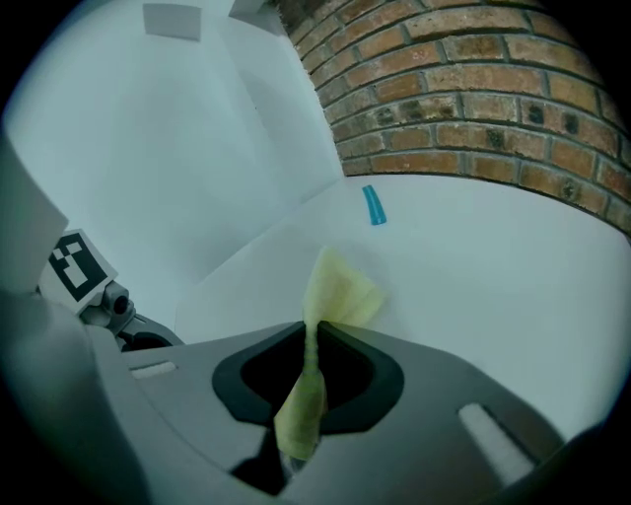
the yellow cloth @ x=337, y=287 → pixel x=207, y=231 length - 349 mm
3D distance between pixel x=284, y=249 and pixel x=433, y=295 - 224 mm
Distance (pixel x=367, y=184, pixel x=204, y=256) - 456 mm
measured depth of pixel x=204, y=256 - 328 mm
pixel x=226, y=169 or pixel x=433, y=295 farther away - pixel x=226, y=169
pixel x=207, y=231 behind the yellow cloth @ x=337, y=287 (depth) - 193 mm
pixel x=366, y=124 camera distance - 306 mm
